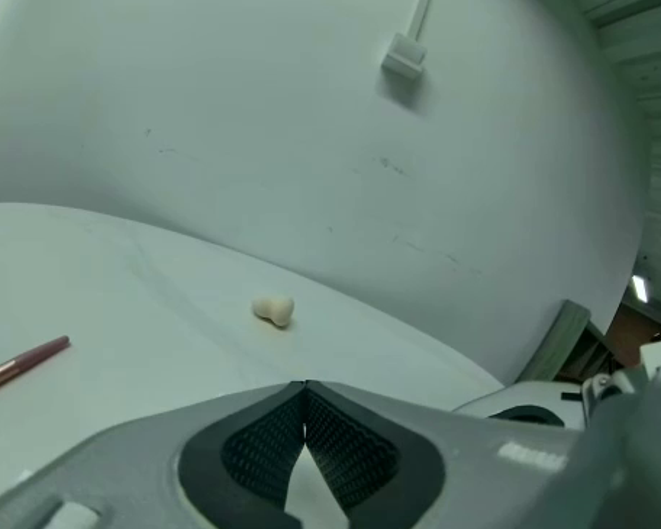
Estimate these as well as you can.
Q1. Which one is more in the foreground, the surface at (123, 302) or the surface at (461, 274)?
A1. surface at (123, 302)

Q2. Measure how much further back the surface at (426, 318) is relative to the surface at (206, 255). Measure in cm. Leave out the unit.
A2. 20.0

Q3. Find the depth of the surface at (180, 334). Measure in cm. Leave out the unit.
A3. 18.7

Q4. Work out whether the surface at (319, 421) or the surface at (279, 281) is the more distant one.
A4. surface at (279, 281)

